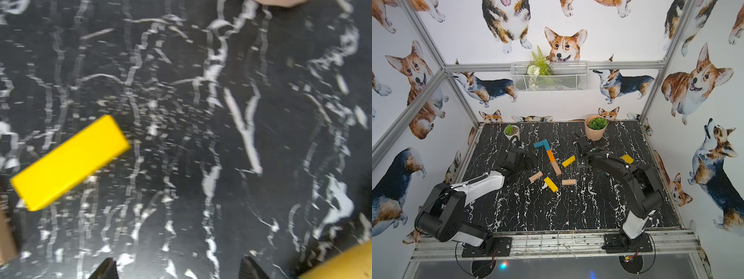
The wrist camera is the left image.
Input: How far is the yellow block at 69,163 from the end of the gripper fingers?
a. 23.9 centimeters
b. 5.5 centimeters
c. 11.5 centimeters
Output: c
